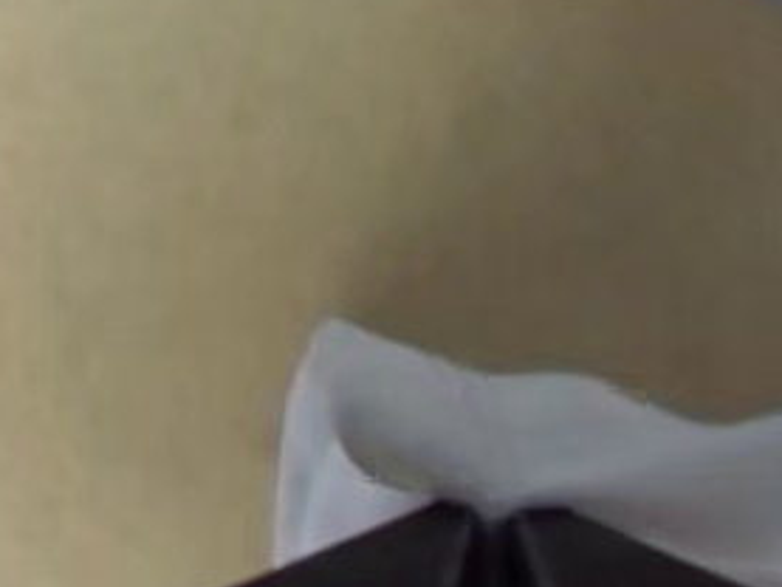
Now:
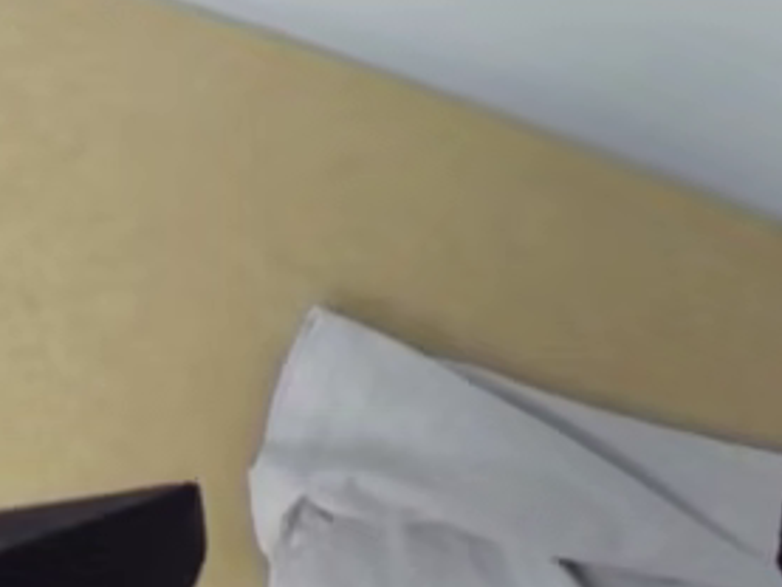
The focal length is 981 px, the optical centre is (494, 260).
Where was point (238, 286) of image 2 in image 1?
[165, 517]
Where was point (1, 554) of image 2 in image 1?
on the gripper
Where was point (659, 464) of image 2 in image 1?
out of view
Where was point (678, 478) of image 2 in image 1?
out of view
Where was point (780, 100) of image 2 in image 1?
out of view
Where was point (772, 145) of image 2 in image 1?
out of view
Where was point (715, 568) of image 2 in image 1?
out of view
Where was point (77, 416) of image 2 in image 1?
out of view
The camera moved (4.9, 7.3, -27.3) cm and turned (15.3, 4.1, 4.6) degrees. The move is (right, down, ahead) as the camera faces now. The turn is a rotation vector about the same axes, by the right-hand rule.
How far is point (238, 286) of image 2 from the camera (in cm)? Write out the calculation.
Match in image 1: (165, 517)
Lens distortion: too large to triangulate
Depth by eye ≈ 40.2 cm
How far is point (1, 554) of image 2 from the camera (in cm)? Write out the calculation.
Match in image 1: it moves with the camera, so can't triangulate
Depth by eye ≈ 6.4 cm
